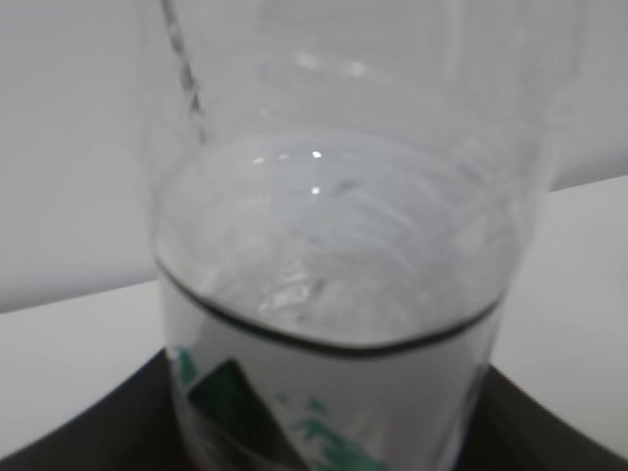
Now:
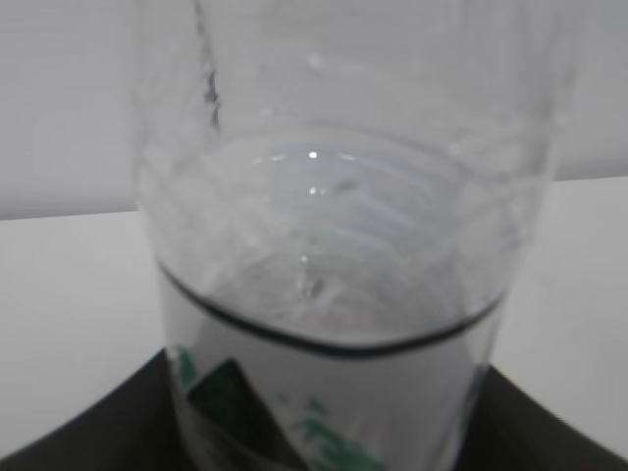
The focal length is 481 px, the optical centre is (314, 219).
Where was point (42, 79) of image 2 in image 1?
[62, 199]
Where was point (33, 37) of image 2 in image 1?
[49, 169]
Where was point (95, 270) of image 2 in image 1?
[137, 354]
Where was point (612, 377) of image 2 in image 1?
[567, 392]
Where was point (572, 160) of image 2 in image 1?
[532, 173]
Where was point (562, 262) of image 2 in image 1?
[526, 283]
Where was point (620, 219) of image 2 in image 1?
[577, 228]
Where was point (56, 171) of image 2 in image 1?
[86, 266]
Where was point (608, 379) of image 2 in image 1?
[564, 395]
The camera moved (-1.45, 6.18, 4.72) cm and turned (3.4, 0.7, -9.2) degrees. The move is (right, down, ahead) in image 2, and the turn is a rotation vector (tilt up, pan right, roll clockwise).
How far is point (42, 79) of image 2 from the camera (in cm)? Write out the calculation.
In image 1: (62, 199)
Lens distortion: small
Corrected for the turn = (62, 199) rotated by (-3.4, -0.7, 9.2) degrees = (59, 187)
Shift in y = 187 - 79 = 108 px
Pixels from centre = 187 - 219 = -32 px
Depth = (focal length × move down - pixels from centre × move ahead) / shift = (481 × 6.18 - (-32) × 4.72) / 108 = (2972.58 - (-151.04)) / 108 = 3123.62 / 108 = 28.9 cm
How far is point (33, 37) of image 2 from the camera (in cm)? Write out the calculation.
In image 1: (49, 169)
Lens distortion: small
Corrected for the turn = (49, 169) rotated by (-3.4, -0.7, 9.2) degrees = (52, 155)
Shift in y = 155 - 37 = 118 px
Pixels from centre = 155 - 219 = -64 px
Depth = (focal length × move down - pixels from centre × move ahead) / shift = (481 × 6.18 - (-64) × 4.72) / 118 = (2972.58 - (-302.08)) / 118 = 3274.66 / 118 = 27.8 cm
